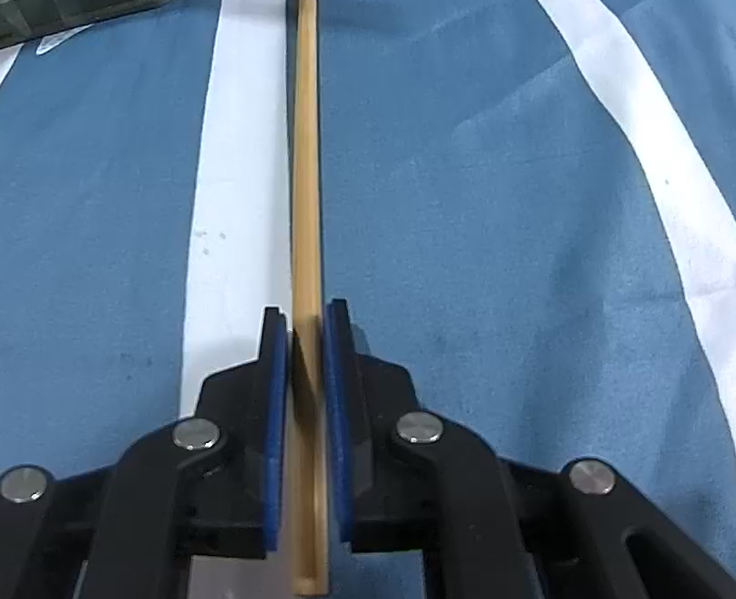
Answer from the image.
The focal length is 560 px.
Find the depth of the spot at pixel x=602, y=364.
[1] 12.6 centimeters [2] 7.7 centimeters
[1] 12.6 centimeters
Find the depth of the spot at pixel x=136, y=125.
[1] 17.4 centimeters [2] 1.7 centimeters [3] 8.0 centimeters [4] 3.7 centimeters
[1] 17.4 centimeters
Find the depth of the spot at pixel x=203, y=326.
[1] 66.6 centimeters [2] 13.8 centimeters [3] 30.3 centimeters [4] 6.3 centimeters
[2] 13.8 centimeters
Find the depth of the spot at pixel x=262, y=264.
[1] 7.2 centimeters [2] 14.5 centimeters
[2] 14.5 centimeters
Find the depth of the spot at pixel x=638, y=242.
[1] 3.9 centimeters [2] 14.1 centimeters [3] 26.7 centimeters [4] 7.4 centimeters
[2] 14.1 centimeters
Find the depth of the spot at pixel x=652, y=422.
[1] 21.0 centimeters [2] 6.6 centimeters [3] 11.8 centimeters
[3] 11.8 centimeters
